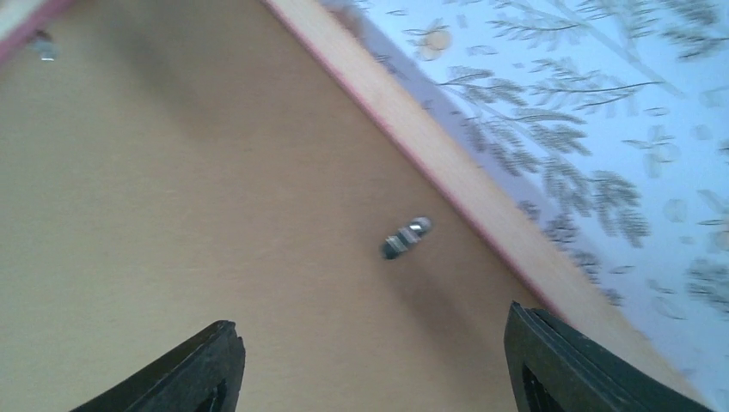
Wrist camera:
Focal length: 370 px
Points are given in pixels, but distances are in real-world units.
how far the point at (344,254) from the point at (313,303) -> 2.4 cm
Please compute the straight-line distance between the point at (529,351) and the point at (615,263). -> 9.0 cm
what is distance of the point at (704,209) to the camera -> 14.3 cm
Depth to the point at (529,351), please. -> 8.1 cm
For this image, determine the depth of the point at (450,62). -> 16.7 cm
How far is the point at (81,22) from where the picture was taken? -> 20.0 cm
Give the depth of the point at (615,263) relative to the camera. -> 14.5 cm
